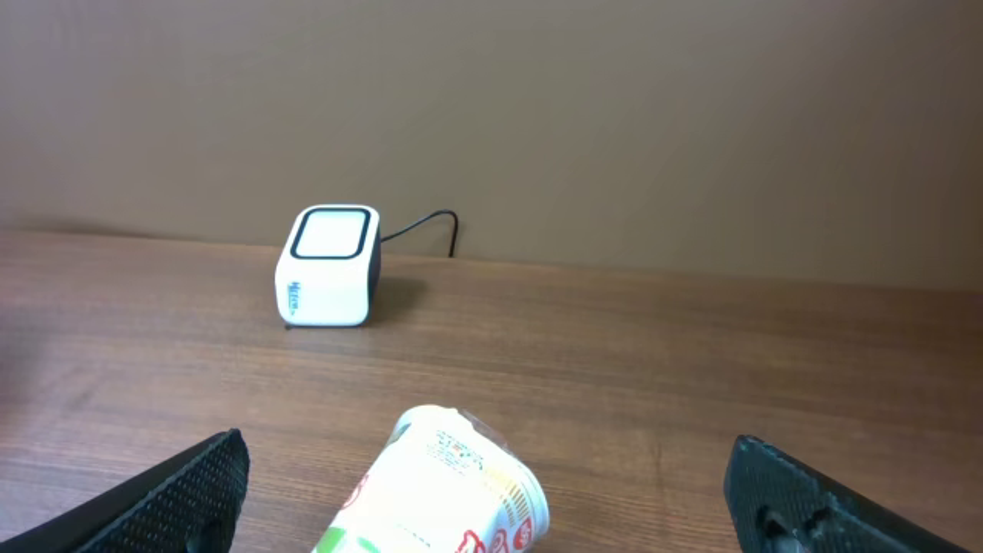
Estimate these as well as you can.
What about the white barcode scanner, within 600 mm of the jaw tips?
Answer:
Yes
